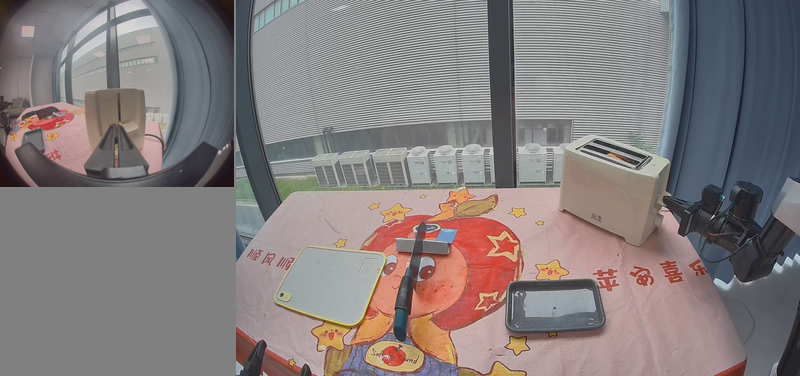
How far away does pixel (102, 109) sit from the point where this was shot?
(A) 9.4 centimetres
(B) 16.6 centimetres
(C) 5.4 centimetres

(A)

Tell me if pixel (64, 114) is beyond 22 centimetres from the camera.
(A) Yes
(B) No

(A)

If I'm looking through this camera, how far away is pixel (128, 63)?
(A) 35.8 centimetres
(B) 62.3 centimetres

(B)

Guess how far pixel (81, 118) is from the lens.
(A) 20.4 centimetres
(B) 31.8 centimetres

(B)

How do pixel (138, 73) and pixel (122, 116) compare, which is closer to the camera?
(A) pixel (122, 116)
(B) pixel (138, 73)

(A)

